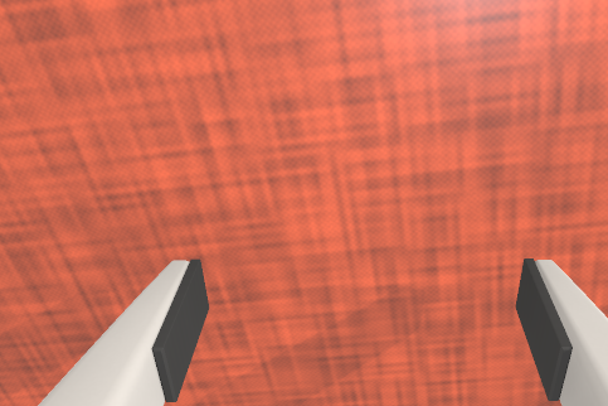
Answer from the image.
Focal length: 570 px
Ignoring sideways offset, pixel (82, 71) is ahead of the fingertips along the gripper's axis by 1.6 cm.
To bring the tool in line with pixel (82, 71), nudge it left.
